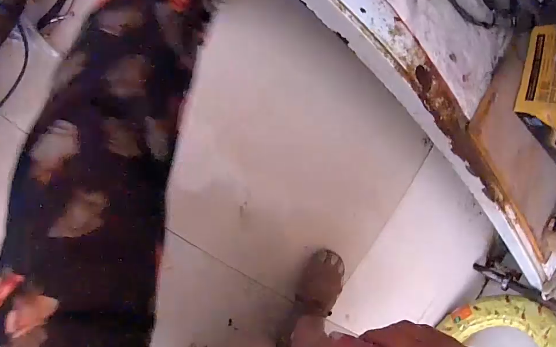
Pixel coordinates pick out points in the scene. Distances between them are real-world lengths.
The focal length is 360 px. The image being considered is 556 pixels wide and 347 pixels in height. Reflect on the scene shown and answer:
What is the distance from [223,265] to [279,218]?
0.13 metres

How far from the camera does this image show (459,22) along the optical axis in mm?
449

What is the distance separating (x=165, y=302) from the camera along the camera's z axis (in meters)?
0.58

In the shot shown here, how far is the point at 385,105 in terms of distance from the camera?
0.63m

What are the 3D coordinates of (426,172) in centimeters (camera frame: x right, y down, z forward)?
(33.8, -0.7, 76.7)

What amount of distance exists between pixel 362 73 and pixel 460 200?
44.5 centimetres

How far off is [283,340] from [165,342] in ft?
0.77

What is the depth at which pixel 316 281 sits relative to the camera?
2.220ft

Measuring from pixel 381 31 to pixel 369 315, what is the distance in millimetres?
633

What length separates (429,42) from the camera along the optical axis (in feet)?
1.42

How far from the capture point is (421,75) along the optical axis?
438 mm

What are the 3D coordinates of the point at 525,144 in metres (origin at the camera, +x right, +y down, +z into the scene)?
(0.450, -0.062, 0.535)

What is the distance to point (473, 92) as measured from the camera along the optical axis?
1.588 ft

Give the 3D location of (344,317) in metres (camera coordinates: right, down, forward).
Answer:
(0.150, 0.321, 0.743)

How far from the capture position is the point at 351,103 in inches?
24.03

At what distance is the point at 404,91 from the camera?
448 mm
